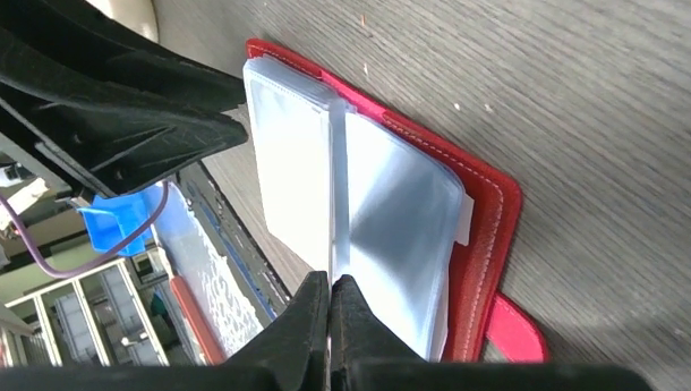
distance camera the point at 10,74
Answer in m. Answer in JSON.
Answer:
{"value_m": 0.196}
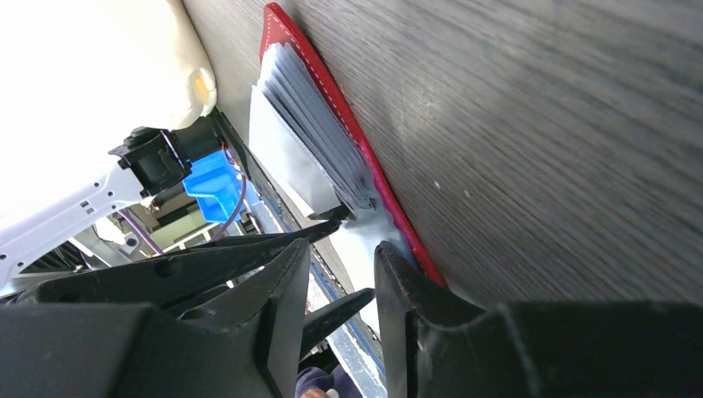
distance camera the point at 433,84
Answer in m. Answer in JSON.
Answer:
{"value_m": 0.081}
